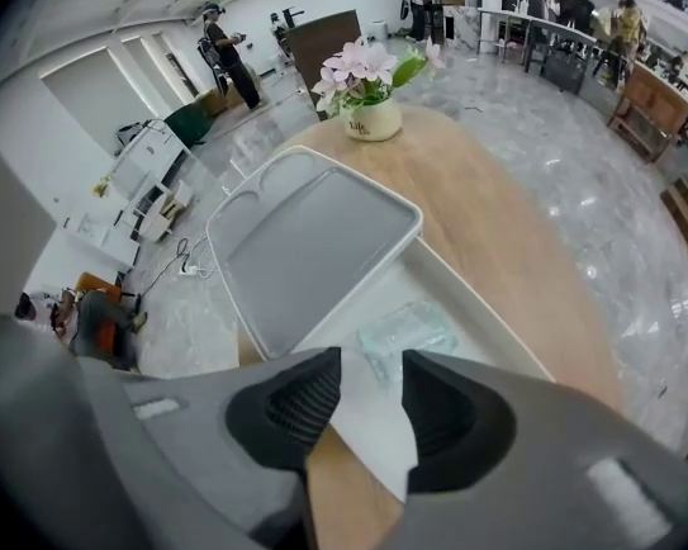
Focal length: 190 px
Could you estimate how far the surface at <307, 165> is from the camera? 24.4cm
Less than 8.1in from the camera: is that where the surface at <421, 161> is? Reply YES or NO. NO
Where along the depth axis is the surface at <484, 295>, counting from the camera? 19.4cm
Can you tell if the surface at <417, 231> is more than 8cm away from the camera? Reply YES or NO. YES
